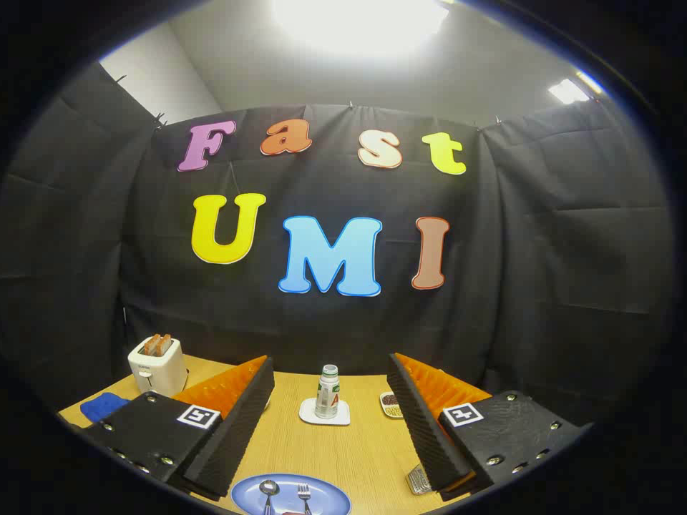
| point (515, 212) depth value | 0.71 m |
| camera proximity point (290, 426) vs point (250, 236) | point (290, 426) |
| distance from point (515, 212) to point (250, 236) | 0.97 m |
